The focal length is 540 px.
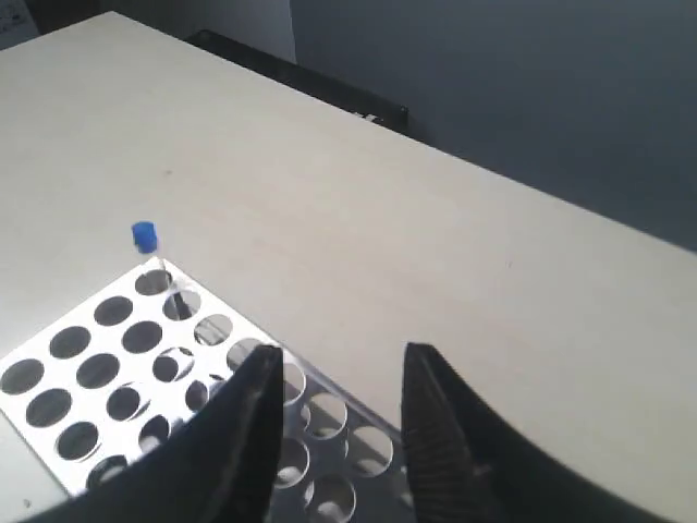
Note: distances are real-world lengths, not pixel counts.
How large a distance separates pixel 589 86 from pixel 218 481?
73.9 cm

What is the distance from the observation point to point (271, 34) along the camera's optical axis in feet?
3.62

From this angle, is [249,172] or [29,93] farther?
[29,93]

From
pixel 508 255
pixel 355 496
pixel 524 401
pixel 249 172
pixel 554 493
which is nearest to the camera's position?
pixel 554 493

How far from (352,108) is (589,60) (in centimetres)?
40.5

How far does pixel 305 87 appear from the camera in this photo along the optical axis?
1.01 m

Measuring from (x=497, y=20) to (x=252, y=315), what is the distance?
55.7 centimetres

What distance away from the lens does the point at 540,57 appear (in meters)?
0.71

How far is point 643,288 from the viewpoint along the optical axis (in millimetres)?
401

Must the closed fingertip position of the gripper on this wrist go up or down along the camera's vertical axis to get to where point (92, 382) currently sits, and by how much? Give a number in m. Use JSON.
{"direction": "down", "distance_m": 0.039}

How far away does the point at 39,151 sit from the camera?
1.829 ft

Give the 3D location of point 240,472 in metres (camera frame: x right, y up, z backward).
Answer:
(-0.014, -0.031, -0.073)

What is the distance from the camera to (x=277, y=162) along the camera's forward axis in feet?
1.74

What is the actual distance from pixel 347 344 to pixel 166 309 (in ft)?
0.43

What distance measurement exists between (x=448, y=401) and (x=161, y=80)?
2.151 ft

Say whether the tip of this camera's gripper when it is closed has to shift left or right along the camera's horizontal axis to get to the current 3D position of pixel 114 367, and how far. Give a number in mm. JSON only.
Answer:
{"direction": "left", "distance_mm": 117}

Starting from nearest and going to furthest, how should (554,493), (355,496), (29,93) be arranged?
(554,493), (355,496), (29,93)

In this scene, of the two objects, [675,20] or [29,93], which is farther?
[29,93]

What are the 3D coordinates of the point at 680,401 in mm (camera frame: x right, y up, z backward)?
(206, -100, -335)

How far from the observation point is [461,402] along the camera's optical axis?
0.297 ft

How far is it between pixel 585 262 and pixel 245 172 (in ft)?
1.02

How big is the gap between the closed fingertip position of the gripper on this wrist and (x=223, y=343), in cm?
17.0

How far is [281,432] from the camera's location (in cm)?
11.4

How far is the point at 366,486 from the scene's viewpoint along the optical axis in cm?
22.2

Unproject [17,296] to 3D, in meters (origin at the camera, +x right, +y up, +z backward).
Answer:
(-0.254, -0.045, -0.419)

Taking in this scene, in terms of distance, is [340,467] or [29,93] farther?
[29,93]

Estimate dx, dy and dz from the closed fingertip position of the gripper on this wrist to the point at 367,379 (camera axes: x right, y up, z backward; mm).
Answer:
(14, -61, -234)
